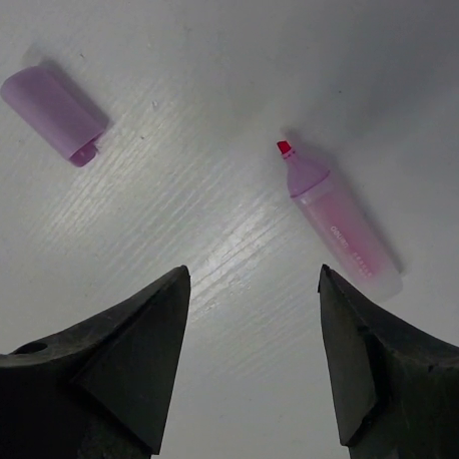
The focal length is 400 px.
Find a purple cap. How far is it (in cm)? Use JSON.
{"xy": [32, 92], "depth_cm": 16.9}
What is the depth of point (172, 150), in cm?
19.5
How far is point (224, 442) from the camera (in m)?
0.298
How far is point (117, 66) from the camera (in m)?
0.178
